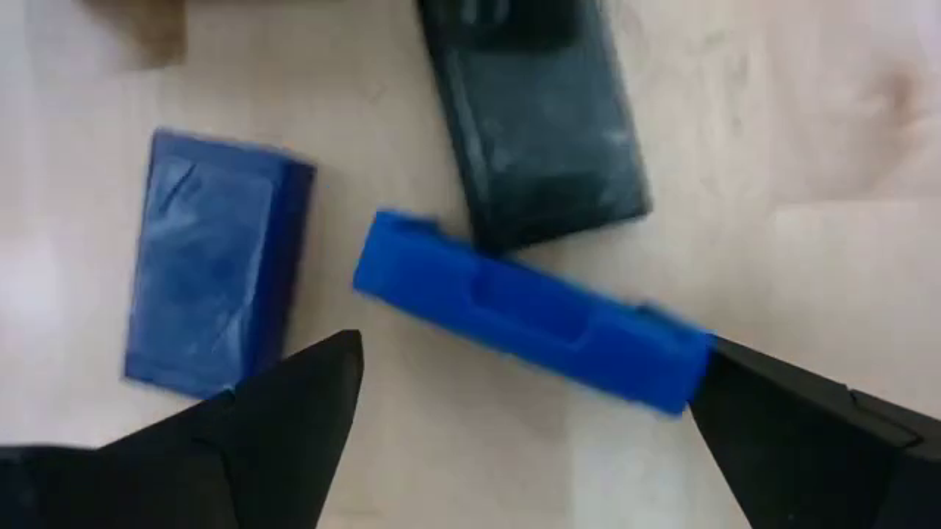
the blue block located at (622, 347) horizontal side vs hand: right
wrist cam up-down from the gripper axis to the blue block located at (622, 347): up: 14 millimeters
the blue block located at (622, 347) distance to camera: 83 millimeters
